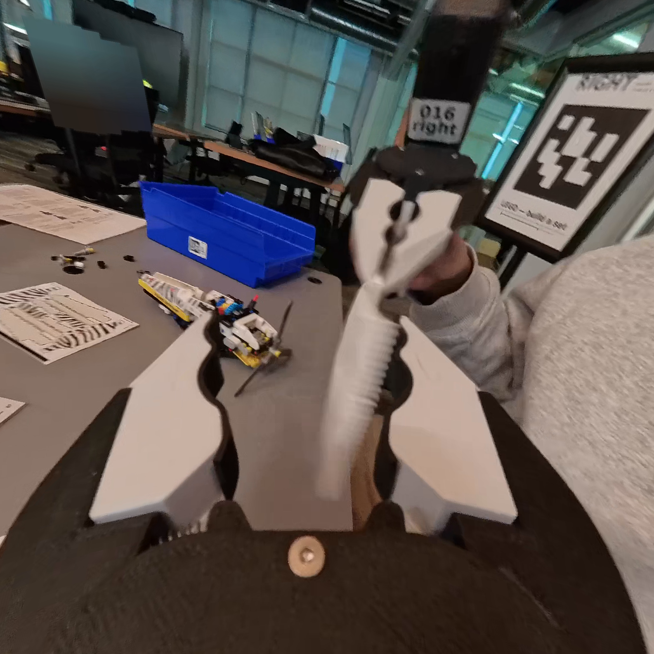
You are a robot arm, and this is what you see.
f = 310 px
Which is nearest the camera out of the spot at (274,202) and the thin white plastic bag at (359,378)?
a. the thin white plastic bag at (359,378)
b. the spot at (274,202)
a
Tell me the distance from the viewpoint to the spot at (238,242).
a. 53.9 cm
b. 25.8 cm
a
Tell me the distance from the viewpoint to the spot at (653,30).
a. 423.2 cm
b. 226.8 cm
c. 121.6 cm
b
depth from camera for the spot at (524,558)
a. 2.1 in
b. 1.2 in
a
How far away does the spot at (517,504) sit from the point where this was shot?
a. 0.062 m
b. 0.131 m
a
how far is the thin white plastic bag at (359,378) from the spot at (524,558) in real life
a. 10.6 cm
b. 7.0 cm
a
